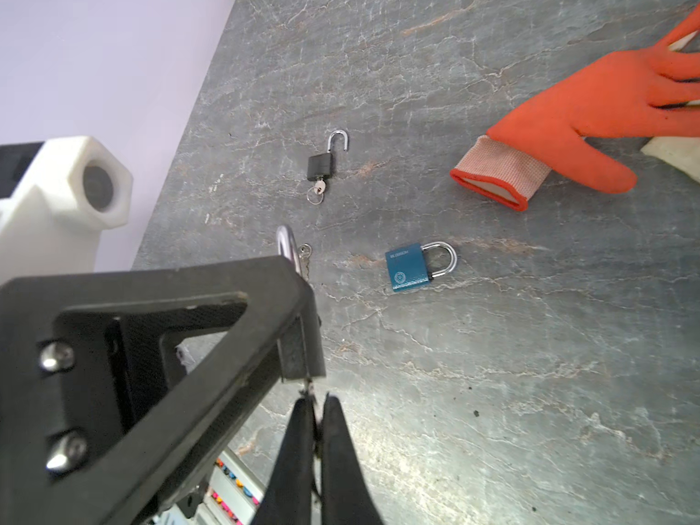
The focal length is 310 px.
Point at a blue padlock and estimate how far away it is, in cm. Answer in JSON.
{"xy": [408, 273], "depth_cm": 28.8}
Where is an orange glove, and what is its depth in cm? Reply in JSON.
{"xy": [610, 102], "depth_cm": 22.6}
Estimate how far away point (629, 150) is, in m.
0.24
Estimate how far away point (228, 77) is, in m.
0.56
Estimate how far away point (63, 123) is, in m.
0.49
